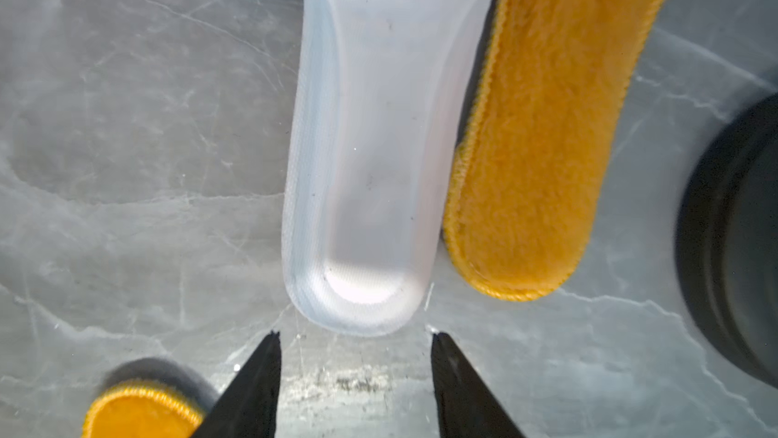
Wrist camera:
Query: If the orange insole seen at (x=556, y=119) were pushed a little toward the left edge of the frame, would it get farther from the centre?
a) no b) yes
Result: a)
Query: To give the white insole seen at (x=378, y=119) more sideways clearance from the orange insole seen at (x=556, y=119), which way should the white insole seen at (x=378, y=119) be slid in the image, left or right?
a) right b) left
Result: b)
